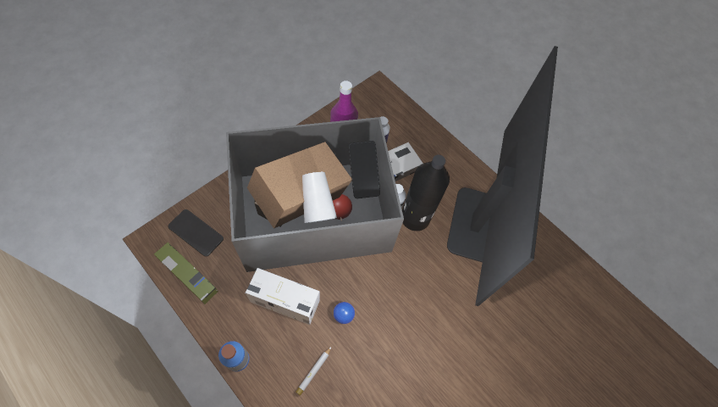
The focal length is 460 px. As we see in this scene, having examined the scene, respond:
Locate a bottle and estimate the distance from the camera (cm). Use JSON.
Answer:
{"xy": [425, 193], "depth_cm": 112.4}

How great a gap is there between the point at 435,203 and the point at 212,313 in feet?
2.09

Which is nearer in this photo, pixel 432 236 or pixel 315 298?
pixel 315 298

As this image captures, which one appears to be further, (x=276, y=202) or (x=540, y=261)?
(x=540, y=261)

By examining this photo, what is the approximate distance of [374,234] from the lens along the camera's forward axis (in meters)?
1.15

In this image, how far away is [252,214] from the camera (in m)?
1.31

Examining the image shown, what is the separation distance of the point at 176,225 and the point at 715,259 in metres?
2.21

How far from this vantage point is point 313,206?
1.08 meters

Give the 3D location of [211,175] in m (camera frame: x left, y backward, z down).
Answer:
(0.654, -2.038, -0.122)

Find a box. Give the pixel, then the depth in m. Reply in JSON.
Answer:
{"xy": [186, 273], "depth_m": 1.182}

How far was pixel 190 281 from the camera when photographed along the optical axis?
1.17m

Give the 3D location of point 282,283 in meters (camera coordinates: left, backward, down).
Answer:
(0.189, -1.133, 0.197)

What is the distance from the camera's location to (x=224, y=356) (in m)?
1.02

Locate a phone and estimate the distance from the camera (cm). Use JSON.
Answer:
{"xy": [196, 232], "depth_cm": 126.5}

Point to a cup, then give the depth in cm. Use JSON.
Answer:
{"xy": [317, 197], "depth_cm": 108.2}

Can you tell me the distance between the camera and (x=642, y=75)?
2485 millimetres

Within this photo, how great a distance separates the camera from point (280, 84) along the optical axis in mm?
2295

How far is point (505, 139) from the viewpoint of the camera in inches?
52.10

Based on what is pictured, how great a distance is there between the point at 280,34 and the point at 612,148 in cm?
178.3

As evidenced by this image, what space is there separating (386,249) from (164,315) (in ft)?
3.28

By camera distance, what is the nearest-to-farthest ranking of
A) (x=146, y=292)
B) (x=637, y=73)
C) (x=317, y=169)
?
(x=317, y=169) → (x=146, y=292) → (x=637, y=73)
